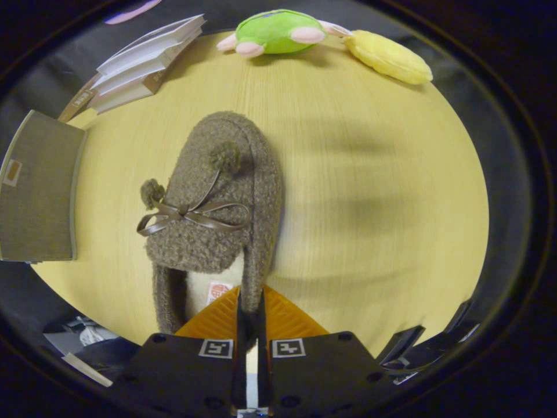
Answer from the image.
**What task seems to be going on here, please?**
The gripper seems to be picking up or positioning a slipper on the table.

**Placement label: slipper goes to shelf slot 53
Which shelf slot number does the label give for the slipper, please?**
Slot 53

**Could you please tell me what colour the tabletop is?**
The tabletop is a light yellowish wood colour.

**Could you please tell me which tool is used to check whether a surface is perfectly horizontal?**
A spirit level

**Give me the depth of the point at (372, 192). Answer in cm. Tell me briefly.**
Around 18 cm.

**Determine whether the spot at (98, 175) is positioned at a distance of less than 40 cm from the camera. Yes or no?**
yes

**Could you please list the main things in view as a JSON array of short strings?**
["fuzzy slipper with a bow and pom-poms", "grey fabric box", "stack of white books or papers", "green and pink plush toy", "yellow plush item", "light wooden table", "gripper with orange fingers"]

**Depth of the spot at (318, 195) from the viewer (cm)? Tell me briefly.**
Somewhere near 18 cm.

